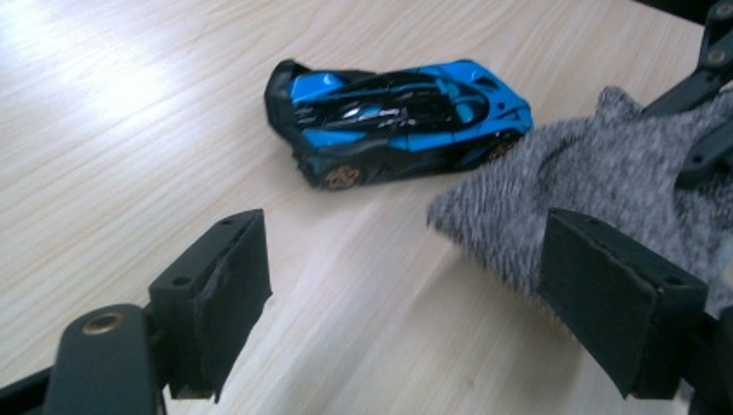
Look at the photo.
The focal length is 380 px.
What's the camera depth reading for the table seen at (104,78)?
0.23 m
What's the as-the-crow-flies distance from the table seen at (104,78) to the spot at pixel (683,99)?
0.30 m
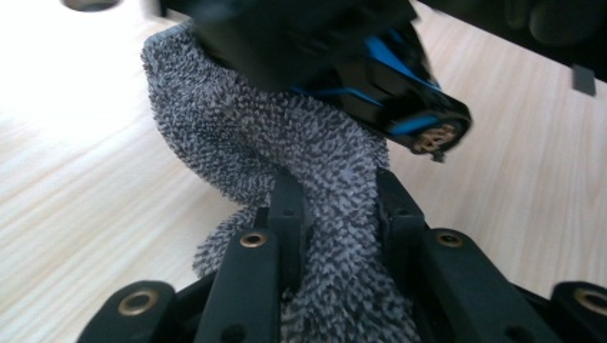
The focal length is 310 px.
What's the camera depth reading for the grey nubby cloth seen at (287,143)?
0.10 m
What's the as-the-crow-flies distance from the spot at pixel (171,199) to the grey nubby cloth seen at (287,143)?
0.12 m
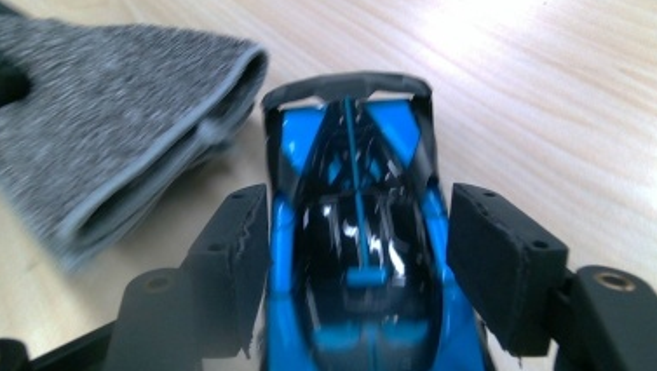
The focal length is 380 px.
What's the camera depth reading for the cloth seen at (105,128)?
0.14 m
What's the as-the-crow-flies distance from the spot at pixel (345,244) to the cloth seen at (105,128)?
0.10 m
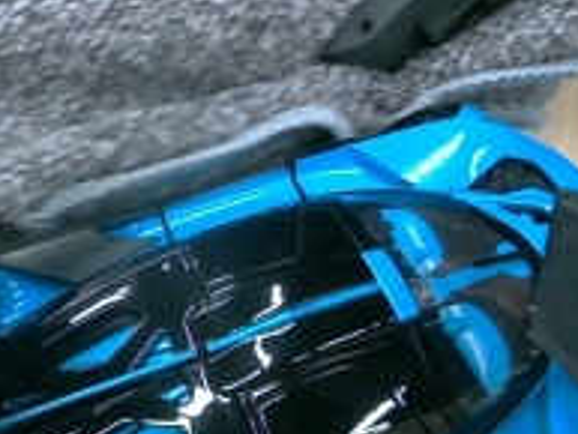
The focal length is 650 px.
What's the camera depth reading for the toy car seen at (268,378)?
0.09 m
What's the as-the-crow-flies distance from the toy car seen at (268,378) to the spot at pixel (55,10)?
0.07 m
